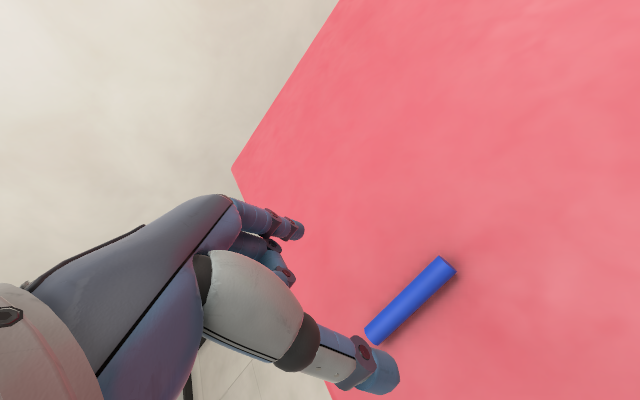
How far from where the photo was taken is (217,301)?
0.231 ft

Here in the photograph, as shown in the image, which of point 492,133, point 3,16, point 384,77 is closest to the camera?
point 492,133

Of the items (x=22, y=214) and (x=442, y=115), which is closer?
(x=442, y=115)

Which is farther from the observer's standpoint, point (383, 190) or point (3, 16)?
point (3, 16)

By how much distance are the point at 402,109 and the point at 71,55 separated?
3.822 feet

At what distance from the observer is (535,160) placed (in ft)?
0.570

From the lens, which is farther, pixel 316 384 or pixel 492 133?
pixel 316 384

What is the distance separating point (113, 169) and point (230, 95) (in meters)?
0.584

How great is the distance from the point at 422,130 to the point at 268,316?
224 mm

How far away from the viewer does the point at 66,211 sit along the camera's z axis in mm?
1101

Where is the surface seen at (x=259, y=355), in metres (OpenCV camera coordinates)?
(-0.018, 0.047, 0.078)

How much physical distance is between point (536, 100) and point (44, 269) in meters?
1.766

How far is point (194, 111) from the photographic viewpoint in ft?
3.675

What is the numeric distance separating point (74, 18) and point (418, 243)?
1.231 meters

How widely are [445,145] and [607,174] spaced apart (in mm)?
99

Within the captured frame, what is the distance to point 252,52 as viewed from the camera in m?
1.102

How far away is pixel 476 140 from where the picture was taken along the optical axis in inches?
8.09

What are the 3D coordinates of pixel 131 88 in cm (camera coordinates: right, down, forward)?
(-71.5, -42.3, 98.6)

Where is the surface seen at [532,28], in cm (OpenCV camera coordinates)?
(16.9, -13.6, 20.6)

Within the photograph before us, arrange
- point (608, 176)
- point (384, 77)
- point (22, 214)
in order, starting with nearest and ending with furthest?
point (608, 176) → point (384, 77) → point (22, 214)

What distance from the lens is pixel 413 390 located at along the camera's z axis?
17.5 centimetres

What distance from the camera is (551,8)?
0.202m

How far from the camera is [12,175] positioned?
963 mm
